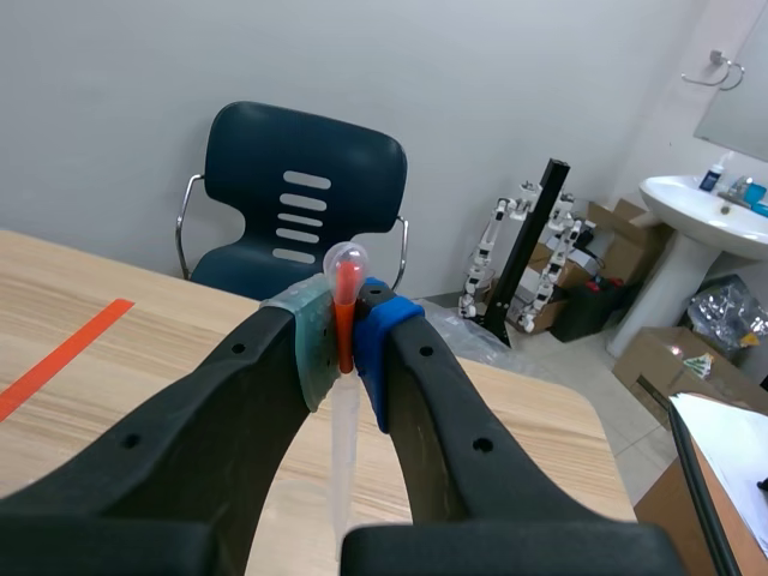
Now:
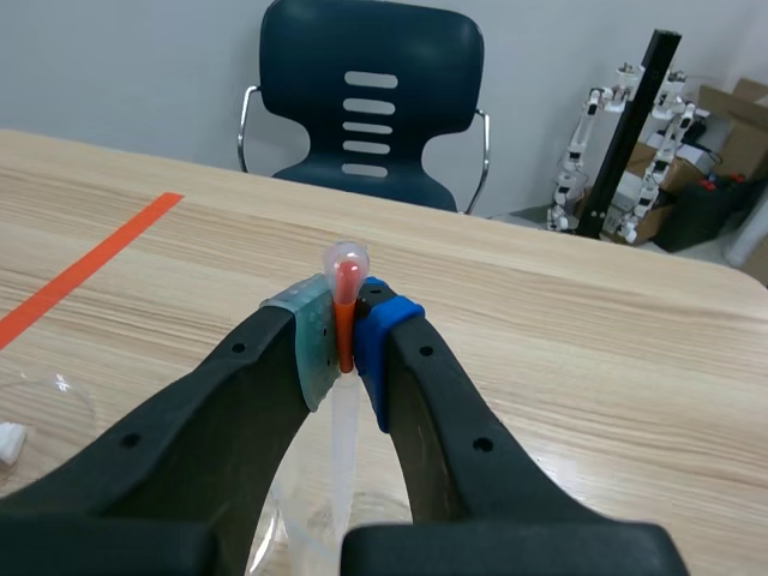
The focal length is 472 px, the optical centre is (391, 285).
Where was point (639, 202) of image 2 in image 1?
[537, 297]
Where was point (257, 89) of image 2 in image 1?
[201, 177]
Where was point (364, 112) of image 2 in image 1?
[298, 206]
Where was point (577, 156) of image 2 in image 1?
[486, 253]
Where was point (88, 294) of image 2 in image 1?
[46, 398]
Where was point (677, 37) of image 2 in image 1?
[567, 167]
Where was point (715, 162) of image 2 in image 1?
[600, 266]
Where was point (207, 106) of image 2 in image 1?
[148, 183]
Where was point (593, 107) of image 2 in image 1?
[500, 214]
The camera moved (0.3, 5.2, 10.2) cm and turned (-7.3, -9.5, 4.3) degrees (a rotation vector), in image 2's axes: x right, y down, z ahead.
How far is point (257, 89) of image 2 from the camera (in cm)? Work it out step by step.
Same point in image 1: (201, 177)
Lens distortion: small
Corrected for the turn = (201, 177) rotated by (7.3, 9.5, -4.3) degrees = (273, 131)
Parallax in y = 131 - 89 = 42 px
Pixels from centre = 131 - 285 = -154 px
Depth = (focal length * move down - pixels from centre * move ahead) / parallax = (472 * 5.2 - (-154) * 10.2) / 42 = (2454.4 - (-1570.8)) / 42 = 4025.2 / 42 = 95.8 cm
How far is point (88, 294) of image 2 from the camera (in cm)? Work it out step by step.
Same point in image 1: (46, 398)
Lens distortion: small
Corrected for the turn = (46, 398) rotated by (7.3, 9.5, -4.3) degrees = (166, 348)
Parallax in x = 166 - 88 = 78 px
Pixels from centre = 166 - 391 = -225 px
Depth = (focal length * move right - pixels from centre * move ahead) / parallax = (472 * 0.3 - (-225) * 10.2) / 78 = (141.6 - (-2295)) / 78 = 2436.6 / 78 = 31.2 cm
